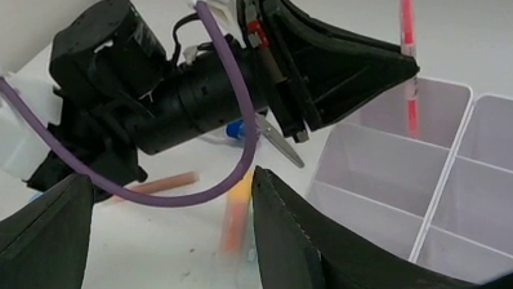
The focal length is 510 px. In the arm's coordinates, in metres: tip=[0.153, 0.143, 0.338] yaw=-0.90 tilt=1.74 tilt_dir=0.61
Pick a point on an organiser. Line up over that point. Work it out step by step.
Organiser: pixel (483, 196)
Where the gripper would land: below the image
Offset right in the image ≈ 0.154 m
Offset up in the image ≈ 0.146 m
Image right, in the arm's axes = (cos(yaw), sin(yaw)) = (cos(-0.90), sin(-0.90)) = (0.622, -0.783)
Image up, in the arm's axes = (-sin(yaw), cos(yaw)) = (0.783, 0.622)
Move = offset right · image right + offset up · image up = 0.154 · (0.622, -0.783) + 0.146 · (0.783, 0.622) = (0.210, -0.030) m
Target = tip + move = (0.153, 0.143) + (0.210, -0.030) = (0.363, 0.113) m
Distance to move = √(0.210² + (-0.030)²) = 0.212 m
Lined up already (within 0.02 m)? 0.212 ≥ 0.02, so no
